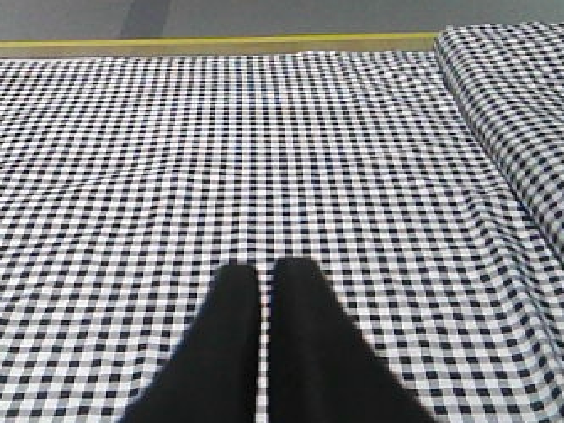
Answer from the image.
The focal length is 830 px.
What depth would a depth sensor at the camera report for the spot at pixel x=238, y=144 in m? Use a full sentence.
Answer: The picture puts the spot at pixel x=238, y=144 at a depth of 1.17 m.
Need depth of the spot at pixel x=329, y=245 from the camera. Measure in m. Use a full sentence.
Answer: The distance between the lens and the spot at pixel x=329, y=245 is 0.96 m.
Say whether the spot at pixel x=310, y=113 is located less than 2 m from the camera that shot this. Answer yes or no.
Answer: yes
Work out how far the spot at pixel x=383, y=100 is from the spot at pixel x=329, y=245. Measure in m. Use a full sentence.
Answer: The segment joining the spot at pixel x=383, y=100 and the spot at pixel x=329, y=245 has a length of 0.42 m.
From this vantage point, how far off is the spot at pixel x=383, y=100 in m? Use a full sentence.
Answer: The spot at pixel x=383, y=100 is at a depth of 1.30 m.
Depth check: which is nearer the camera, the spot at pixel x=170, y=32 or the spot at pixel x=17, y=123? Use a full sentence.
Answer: Comparing the spot at pixel x=170, y=32 with the spot at pixel x=17, y=123, the nearer to the camera is the spot at pixel x=17, y=123.
